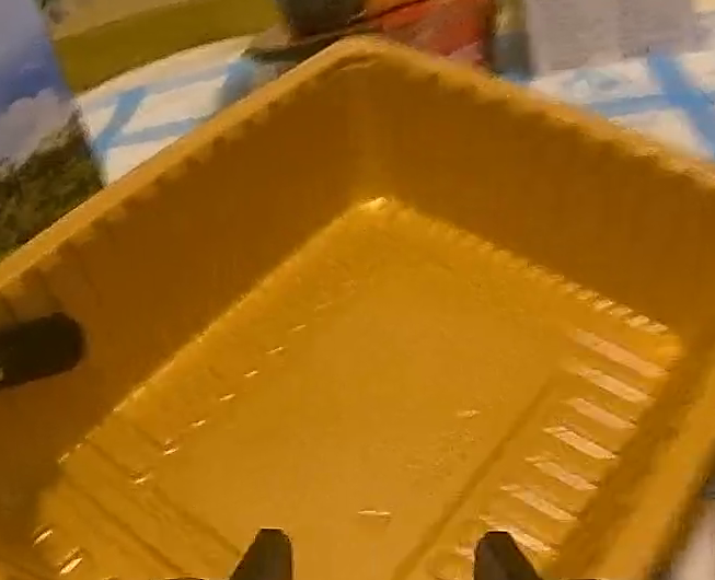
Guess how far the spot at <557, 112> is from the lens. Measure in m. 0.303 m
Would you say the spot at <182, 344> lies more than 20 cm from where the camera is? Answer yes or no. yes
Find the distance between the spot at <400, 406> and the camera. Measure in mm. 286 mm
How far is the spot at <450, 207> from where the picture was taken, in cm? 35.0 cm
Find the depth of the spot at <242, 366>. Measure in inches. 12.0 in
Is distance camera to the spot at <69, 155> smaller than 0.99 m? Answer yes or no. yes
